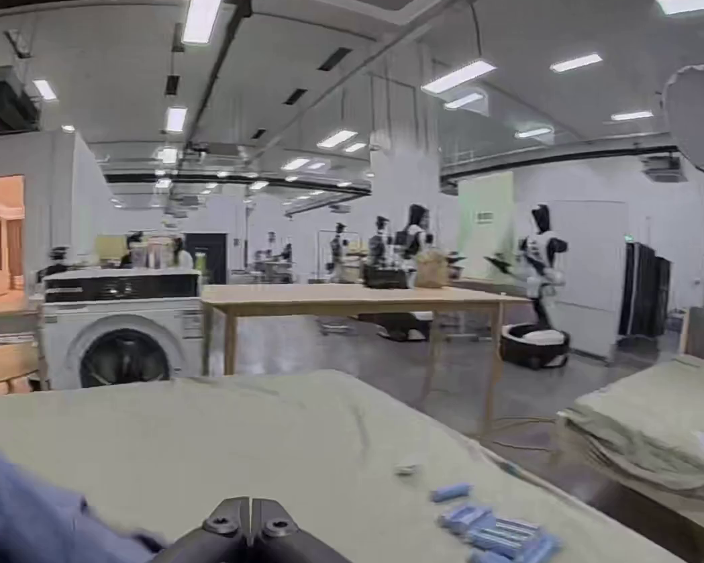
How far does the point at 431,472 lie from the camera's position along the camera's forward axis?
1.853 ft

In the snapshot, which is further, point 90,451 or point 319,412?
point 319,412

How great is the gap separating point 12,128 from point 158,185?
3612 mm

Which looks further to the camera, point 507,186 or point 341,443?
point 507,186

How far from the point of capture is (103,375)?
1.179 m

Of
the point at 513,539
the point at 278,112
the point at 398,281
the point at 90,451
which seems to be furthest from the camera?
the point at 278,112

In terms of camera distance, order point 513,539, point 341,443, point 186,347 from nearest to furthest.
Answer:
point 513,539, point 341,443, point 186,347

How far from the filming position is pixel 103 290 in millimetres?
1115

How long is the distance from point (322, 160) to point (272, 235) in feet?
7.353

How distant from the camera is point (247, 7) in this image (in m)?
3.386

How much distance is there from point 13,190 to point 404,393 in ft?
21.468

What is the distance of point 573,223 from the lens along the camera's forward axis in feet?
13.847

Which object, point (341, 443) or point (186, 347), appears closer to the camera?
point (341, 443)

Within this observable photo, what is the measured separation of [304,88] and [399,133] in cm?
353.6

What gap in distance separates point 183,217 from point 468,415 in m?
6.944

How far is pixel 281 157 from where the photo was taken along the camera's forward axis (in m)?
8.700

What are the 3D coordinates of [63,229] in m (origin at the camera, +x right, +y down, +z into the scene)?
(-4.421, -0.978, 4.775)

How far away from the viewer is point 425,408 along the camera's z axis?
2.437m

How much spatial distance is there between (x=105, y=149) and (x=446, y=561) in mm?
9848

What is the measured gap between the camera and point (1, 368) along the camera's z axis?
3.688 feet

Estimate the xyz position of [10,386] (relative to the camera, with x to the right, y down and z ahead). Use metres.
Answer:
(-1.354, 0.396, 1.054)

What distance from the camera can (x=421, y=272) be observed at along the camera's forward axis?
246.3 centimetres

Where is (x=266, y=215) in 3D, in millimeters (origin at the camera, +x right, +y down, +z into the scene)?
(-1821, -1458, 8139)
